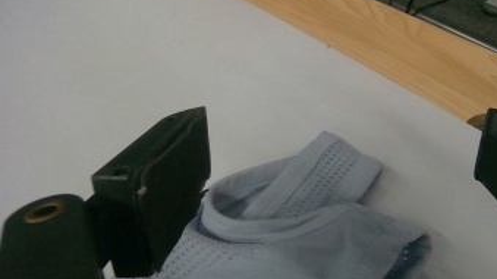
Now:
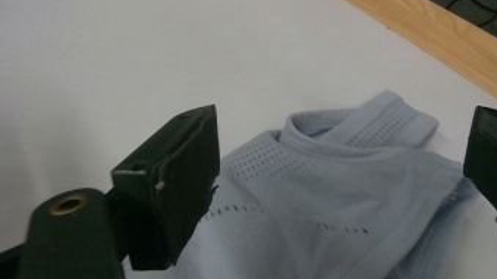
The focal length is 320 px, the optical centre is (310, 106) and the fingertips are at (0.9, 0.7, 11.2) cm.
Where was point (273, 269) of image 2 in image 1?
out of view
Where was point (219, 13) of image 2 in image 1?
[144, 58]
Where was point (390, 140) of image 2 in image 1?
[329, 195]
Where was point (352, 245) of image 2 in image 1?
out of view
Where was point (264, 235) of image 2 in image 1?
out of view
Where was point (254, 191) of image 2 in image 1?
out of view
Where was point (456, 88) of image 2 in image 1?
[406, 112]
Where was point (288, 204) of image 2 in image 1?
out of view
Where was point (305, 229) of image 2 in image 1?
out of view
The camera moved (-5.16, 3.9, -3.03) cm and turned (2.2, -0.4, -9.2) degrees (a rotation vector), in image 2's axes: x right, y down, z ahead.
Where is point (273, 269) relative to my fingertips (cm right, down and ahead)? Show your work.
In image 1: out of view, so can't triangulate
Estimated depth ≈ 17.4 cm
Right of the camera = (x - centre x) * depth / focal length = (273 - 310) * 17.4 / 320 = -2.0 cm
Down from the camera = (y - centre y) * depth / focal length = (269 - 106) * 17.4 / 320 = 8.9 cm
Offset = (right, down, depth) - fingertips = (-2.0, 8.9, 17.4) - (0.9, 0.7, 11.2) = (-2.9, 8.2, 6.2) cm
Between the fingers? no
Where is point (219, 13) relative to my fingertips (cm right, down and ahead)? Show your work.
In image 1: (144, 58)
Lens distortion: small
Without the rotation = (144, 58) rotated by (-2.2, 0.4, 9.2) degrees = (157, 45)
Parallax in x = 157 - 219 = -62 px
Pixels from centre = 157 - 310 = -153 px
Depth = (focal length * move right - pixels from centre * move ahead) / parallax = (320 * (-5.16) - (-153) * (-3.03)) / (-62) = (-1651.2 - 463.59) / (-62) = -2114.79 / (-62) = 34.1 cm
Right of the camera = (x - centre x) * depth / focal length = (219 - 310) * 34.1 / 320 = -9.7 cm
Down from the camera = (y - centre y) * depth / focal length = (13 - 106) * 34.1 / 320 = -9.9 cm
Offset = (right, down, depth) - fingertips = (-9.7, -9.9, 34.1) - (0.9, 0.7, 11.2) = (-10.6, -10.6, 22.9) cm
Between the fingers? no
